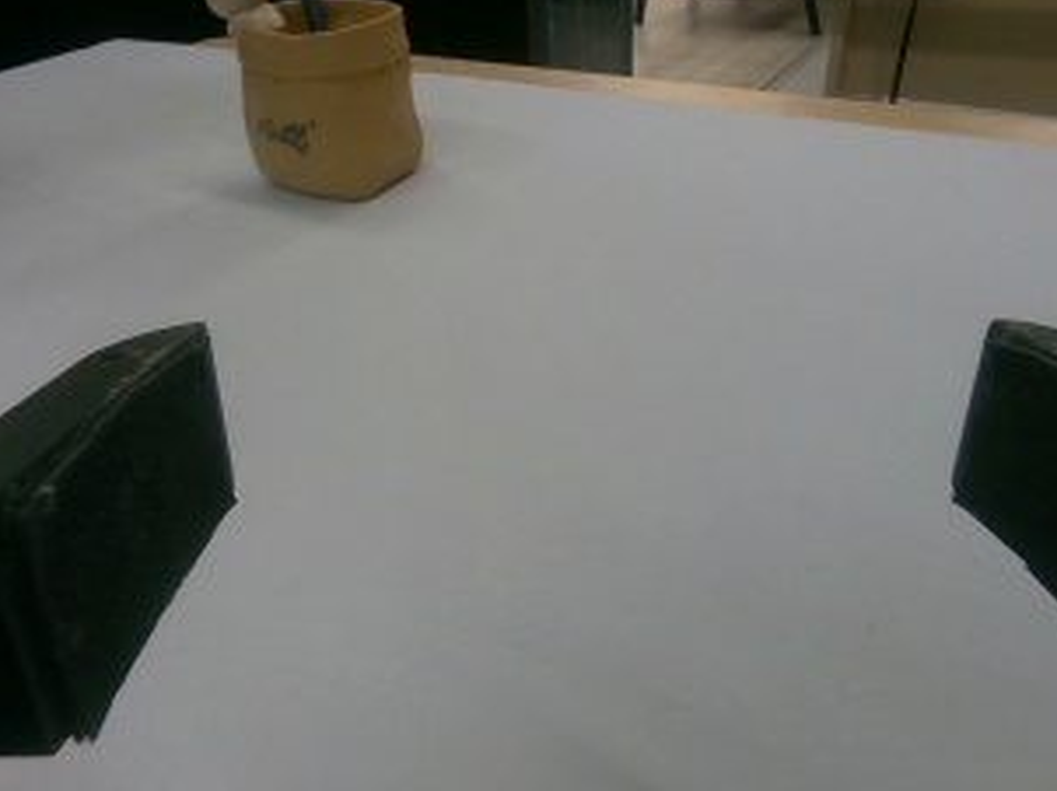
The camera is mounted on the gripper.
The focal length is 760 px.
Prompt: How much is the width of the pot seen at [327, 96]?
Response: A grasp on the pot seen at [327, 96] requires a jaw opening of about 3.0 in.

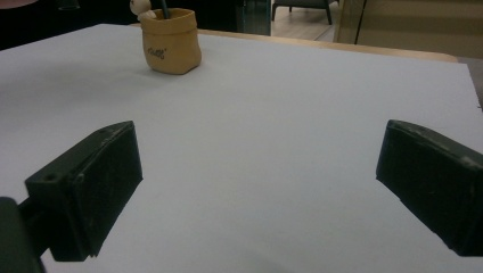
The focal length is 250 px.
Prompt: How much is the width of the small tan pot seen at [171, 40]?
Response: A grasp on the small tan pot seen at [171, 40] requires a jaw opening of about 3.0 in.

